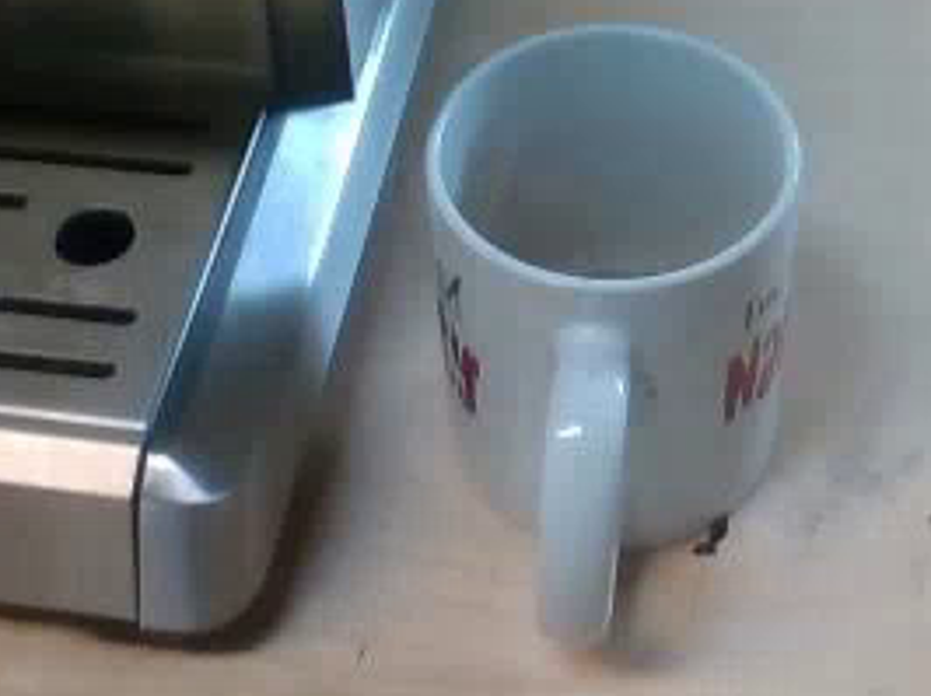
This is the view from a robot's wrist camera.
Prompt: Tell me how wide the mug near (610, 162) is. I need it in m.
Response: For the mug near (610, 162), the width is 0.075 m.

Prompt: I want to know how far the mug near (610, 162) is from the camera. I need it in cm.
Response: The mug near (610, 162) has a depth from the camera of 50.7 cm.

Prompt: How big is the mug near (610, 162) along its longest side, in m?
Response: The longest measurement of the mug near (610, 162) is around 0.121 m.

